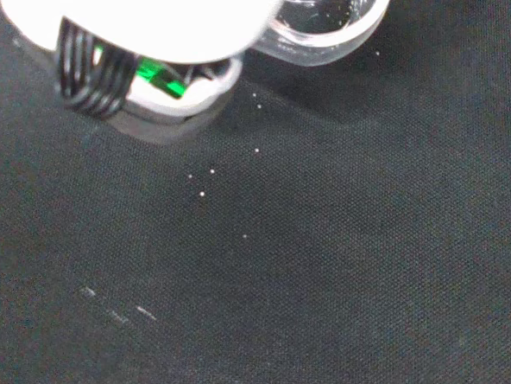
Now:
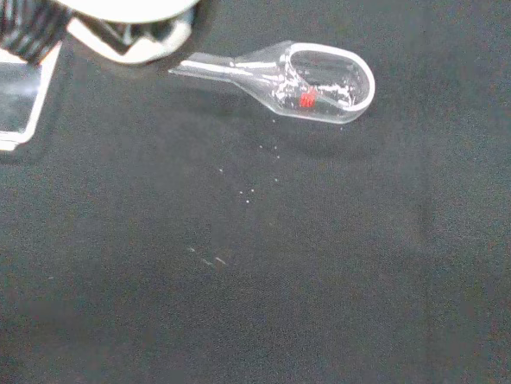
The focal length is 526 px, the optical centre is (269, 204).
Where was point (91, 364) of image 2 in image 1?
out of view
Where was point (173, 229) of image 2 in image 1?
[54, 251]
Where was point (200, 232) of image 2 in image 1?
[107, 256]
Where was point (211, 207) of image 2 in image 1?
[128, 206]
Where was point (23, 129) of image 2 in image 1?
out of view
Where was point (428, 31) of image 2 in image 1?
out of view
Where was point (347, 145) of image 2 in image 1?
[386, 88]
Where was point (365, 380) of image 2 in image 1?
out of view
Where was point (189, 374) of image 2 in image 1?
out of view
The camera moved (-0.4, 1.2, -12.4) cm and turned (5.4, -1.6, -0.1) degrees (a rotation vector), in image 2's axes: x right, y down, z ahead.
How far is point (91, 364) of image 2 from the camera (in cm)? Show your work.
Match in image 1: out of view, so can't triangulate
Depth ≈ 23.6 cm
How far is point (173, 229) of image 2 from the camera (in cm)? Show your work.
Match in image 1: (54, 251)
Lens distortion: small
With the camera's turn undone = (54, 251) rotated by (-5.4, 1.6, 0.1) degrees = (68, 300)
Shift in x = 68 - 173 = -105 px
Pixels from centre = 68 - 269 = -201 px
Depth = (focal length · move right - pixels from centre · move ahead) / shift = (526 · (-0.4) - (-201) · (-12.4)) / (-105) = (-210.4 - 2492.4) / (-105) = -2702.8 / (-105) = 25.7 cm
